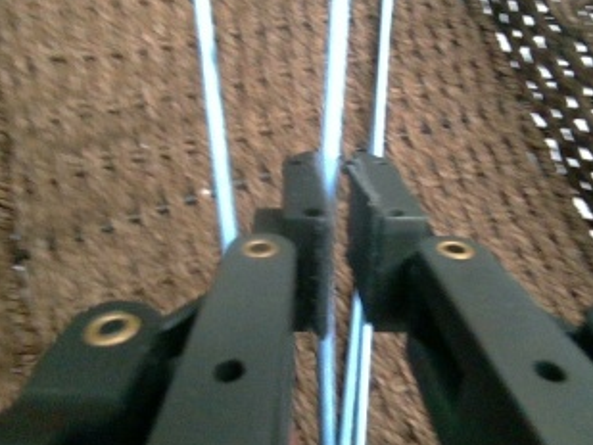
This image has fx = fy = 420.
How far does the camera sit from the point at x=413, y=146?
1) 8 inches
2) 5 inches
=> 1
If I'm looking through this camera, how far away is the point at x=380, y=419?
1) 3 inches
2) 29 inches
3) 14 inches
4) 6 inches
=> 4
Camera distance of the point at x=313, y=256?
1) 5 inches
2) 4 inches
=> 2
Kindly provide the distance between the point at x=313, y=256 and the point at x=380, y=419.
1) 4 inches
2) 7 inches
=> 1
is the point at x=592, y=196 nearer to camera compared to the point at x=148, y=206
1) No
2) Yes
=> 1
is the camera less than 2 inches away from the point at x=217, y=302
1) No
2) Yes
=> 1
